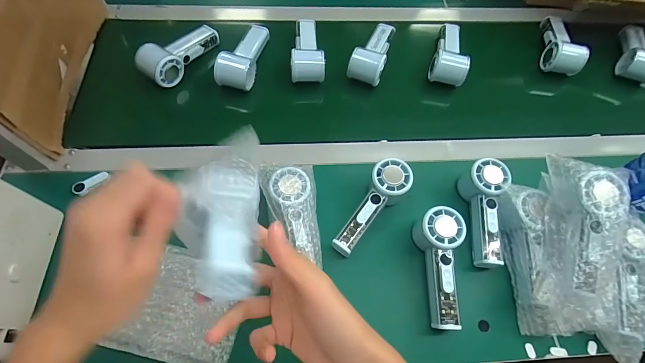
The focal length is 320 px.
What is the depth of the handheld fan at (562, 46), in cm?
65.0
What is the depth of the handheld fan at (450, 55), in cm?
62.3
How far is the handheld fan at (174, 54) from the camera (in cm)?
57.7
